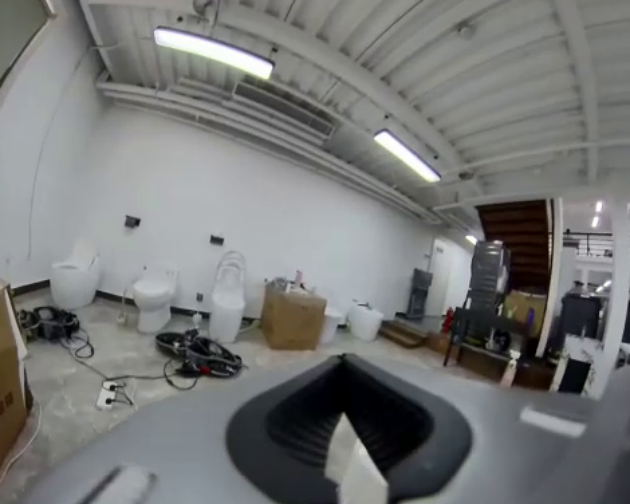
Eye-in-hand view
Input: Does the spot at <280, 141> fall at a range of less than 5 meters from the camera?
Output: Yes
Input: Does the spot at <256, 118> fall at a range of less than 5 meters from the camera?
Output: Yes
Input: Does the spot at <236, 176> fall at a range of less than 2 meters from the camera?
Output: No
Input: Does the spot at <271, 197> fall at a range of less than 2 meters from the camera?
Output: No
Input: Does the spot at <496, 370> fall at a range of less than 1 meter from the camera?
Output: No
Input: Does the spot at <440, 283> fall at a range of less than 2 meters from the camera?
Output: No
